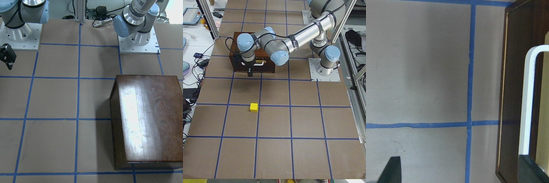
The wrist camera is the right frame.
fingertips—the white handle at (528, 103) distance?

approx 13.2 cm

